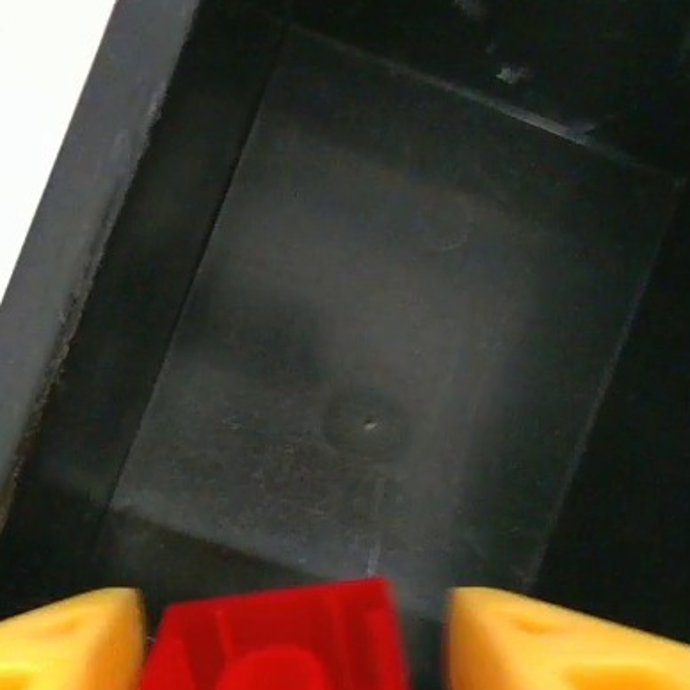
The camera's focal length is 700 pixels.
Question: Estimate the straight-line distance from the gripper tips to the black bin at (443, 269). Roughly is fine.
Answer: 94 mm

Question: How far do the fingertips need to slide left or right to match up with the red lego at (276, 687)? Roughly is fine.
Answer: left 2 mm

Question: distance from camera to the red lego at (276, 687)? Roughly is fine.
Answer: 81 mm

